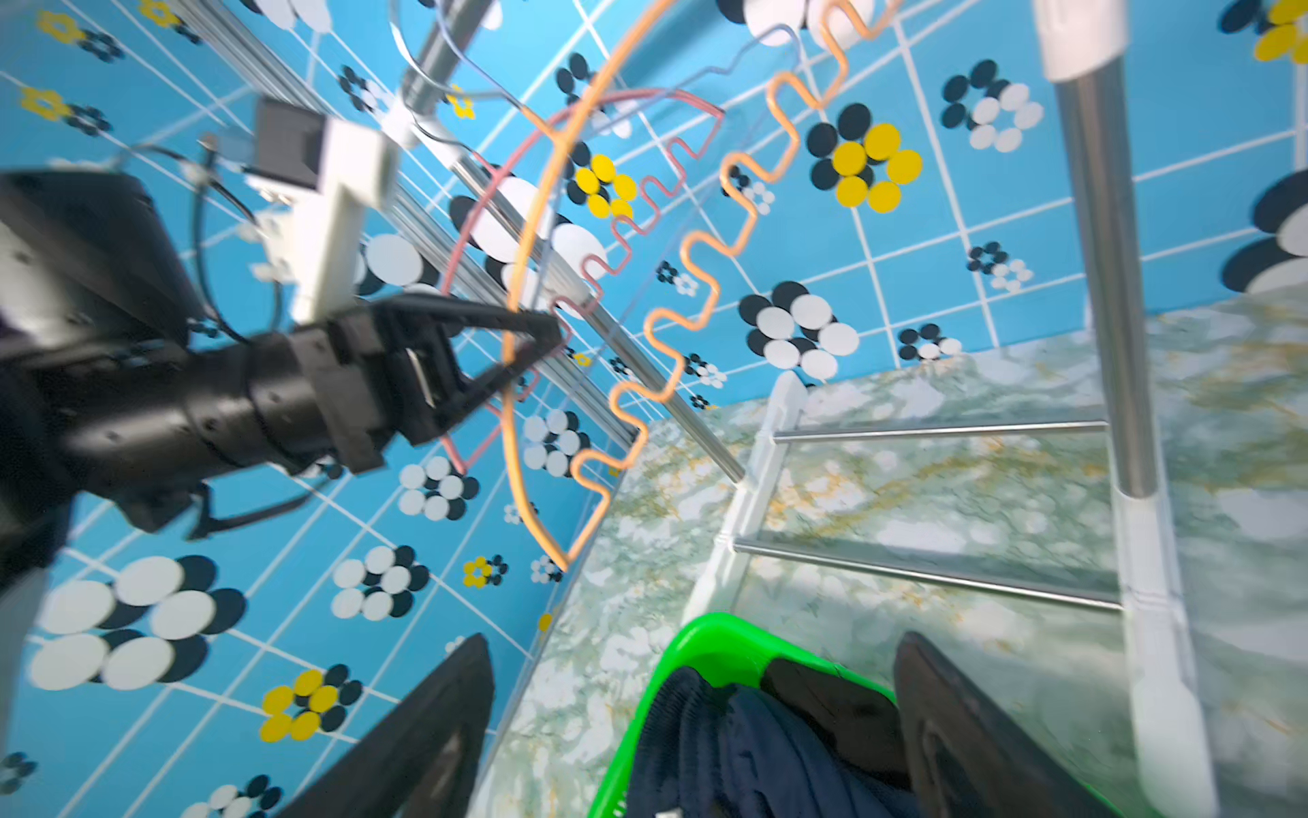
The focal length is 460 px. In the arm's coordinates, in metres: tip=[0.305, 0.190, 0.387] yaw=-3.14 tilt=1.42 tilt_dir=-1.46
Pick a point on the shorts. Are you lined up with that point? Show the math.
Shorts: pixel (744, 744)
Where the gripper would land, going straight down: below the image
Gap right in the image ≈ -0.123 m
Gap up in the image ≈ 0.077 m
Image right, in the arm's axes = (cos(yaw), sin(yaw)) = (cos(-3.14), sin(-3.14)) = (-1.000, -0.002)
Image up, in the arm's axes = (-sin(yaw), cos(yaw)) = (0.002, -1.000)
Move = gap right × image right + gap up × image up = -0.123 × (-1.000, -0.002) + 0.077 × (0.002, -1.000) = (0.123, -0.077) m
Goal = tip + move = (0.305, 0.190) + (0.123, -0.077) = (0.428, 0.113) m
Distance to move = √(0.123² + (-0.077)²) = 0.145 m
Lined up (within 0.02 m)? 0.145 ≥ 0.02, so no
